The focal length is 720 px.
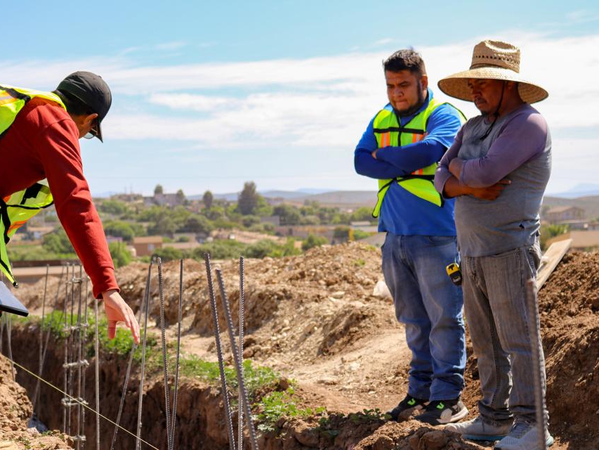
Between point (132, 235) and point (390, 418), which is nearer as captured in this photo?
point (390, 418)

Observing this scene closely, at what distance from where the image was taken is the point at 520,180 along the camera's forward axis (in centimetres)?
334

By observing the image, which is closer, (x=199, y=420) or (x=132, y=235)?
(x=199, y=420)

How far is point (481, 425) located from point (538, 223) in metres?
1.06

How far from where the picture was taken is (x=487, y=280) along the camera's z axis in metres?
3.38

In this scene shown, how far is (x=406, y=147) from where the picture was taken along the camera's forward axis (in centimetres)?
407

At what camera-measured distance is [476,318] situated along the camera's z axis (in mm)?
3583

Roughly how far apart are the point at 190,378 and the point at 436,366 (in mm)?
3486

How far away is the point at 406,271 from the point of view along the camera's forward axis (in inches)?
166

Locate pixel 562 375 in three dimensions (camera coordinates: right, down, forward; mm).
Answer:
(1525, 868, 4191)

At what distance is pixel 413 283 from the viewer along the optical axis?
4.22 m

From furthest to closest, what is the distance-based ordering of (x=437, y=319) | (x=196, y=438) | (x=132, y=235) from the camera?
1. (x=132, y=235)
2. (x=196, y=438)
3. (x=437, y=319)

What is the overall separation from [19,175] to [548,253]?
4.96m

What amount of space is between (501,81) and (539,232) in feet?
2.51

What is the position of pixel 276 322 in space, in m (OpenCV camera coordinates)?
(-0.28, 1.19, 8.81)

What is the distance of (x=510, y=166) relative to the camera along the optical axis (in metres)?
3.24

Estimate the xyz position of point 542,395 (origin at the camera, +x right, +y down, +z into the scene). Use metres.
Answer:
(0.84, 0.59, 2.51)

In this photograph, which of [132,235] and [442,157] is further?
[132,235]

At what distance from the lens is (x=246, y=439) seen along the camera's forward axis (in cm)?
528

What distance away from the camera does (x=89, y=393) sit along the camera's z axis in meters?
9.20

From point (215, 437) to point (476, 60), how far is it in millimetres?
4009

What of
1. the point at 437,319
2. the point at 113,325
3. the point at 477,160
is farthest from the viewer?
the point at 437,319

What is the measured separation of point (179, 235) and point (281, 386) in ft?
243
